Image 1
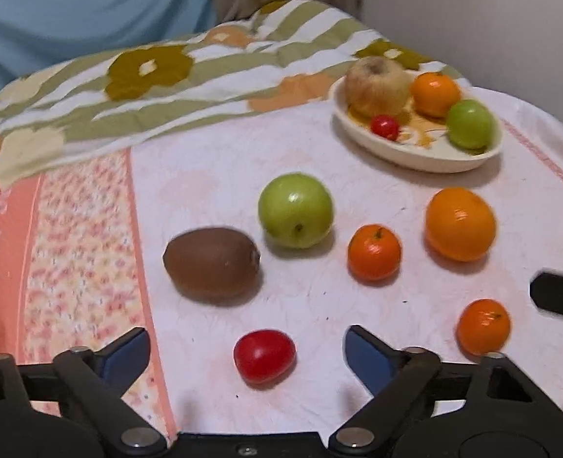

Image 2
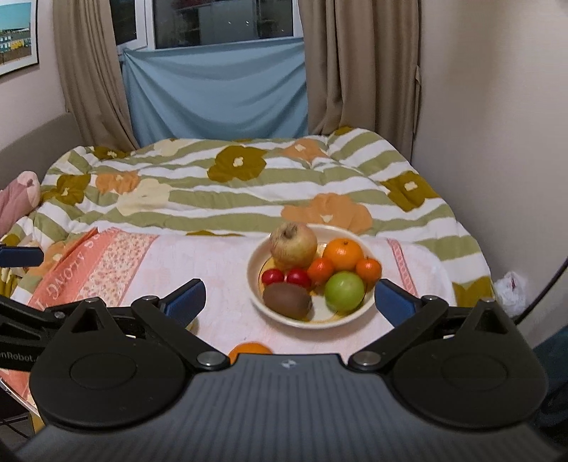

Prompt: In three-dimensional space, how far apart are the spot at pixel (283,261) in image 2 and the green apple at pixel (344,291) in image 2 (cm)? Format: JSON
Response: {"answer_cm": 10.1}

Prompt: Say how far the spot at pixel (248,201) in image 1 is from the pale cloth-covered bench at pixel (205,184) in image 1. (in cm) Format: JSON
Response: {"answer_cm": 4.8}

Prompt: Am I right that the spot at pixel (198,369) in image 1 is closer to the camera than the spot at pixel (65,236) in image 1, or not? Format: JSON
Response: {"answer": true}

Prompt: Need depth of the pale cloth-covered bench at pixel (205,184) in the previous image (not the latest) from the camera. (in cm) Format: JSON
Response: {"answer_cm": 32.8}

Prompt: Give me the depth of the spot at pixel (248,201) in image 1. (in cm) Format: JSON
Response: {"answer_cm": 30.9}

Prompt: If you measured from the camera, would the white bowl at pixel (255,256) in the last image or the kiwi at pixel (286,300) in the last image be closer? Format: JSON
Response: {"answer": "kiwi"}

